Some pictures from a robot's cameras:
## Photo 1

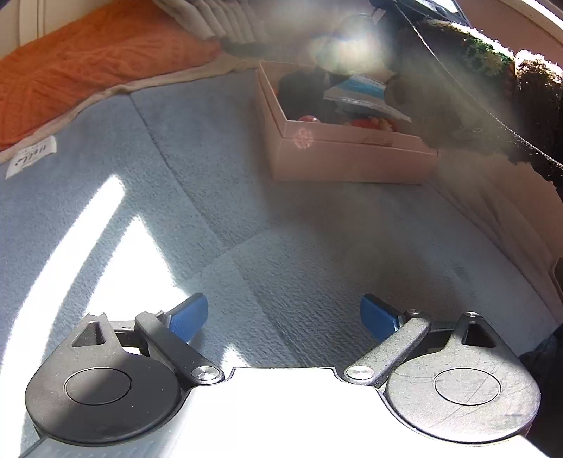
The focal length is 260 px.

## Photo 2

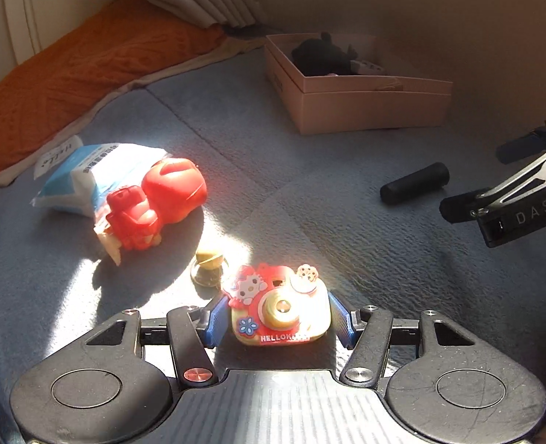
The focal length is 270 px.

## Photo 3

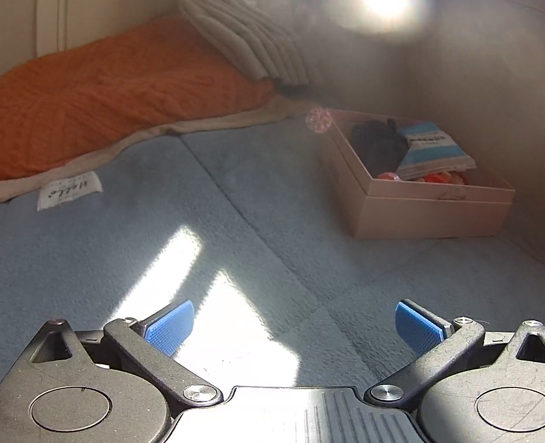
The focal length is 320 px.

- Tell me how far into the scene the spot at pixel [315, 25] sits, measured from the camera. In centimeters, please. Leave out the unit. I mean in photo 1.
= 41.4
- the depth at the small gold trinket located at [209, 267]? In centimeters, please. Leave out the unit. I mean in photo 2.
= 16.7
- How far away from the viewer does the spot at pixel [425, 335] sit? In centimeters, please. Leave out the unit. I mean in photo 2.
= 7.4
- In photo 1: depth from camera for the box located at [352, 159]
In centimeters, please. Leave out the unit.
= 24.8
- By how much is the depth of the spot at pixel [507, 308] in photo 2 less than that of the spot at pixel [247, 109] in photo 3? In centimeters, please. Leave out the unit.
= 39.4
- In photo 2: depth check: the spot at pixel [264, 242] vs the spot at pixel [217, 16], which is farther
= spot at pixel [217, 16]
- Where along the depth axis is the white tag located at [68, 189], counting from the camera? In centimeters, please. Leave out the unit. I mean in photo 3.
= 34.1
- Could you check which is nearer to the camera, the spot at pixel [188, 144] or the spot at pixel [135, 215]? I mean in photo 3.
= spot at pixel [135, 215]
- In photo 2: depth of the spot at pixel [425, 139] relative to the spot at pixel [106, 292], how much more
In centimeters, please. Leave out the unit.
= 10.9
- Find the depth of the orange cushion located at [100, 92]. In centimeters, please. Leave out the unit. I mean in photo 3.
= 42.0
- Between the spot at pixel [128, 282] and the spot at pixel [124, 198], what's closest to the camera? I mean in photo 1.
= spot at pixel [128, 282]
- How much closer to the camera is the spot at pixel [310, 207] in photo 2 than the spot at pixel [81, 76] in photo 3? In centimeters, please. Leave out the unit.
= 26.0
